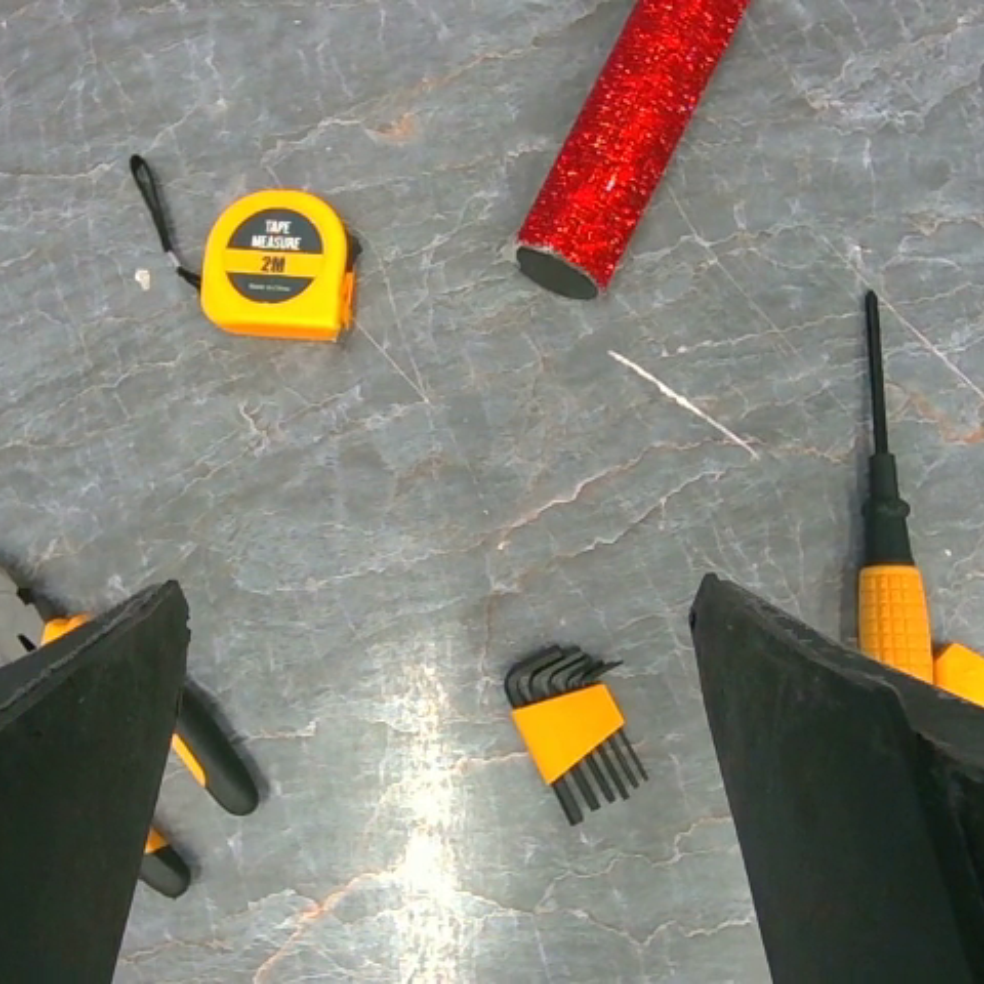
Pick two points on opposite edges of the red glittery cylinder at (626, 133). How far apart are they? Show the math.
Actual size ≈ 3.7 cm
Endpoints: (582, 111), (670, 155)
Apparent size = sqrt((670 - 582)^2 + (155 - 111)^2) = 98 px
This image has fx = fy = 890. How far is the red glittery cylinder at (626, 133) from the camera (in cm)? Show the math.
Distance = focal length * actual size / apparent size = 890 * 3.7 / 98 = 33.6 cm
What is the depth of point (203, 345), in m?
0.370
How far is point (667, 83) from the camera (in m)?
0.330
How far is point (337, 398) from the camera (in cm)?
35.9
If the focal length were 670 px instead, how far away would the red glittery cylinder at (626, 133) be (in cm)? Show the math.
Distance = focal length * actual size / apparent size = 670 * 3.7 / 98 = 25.3 cm
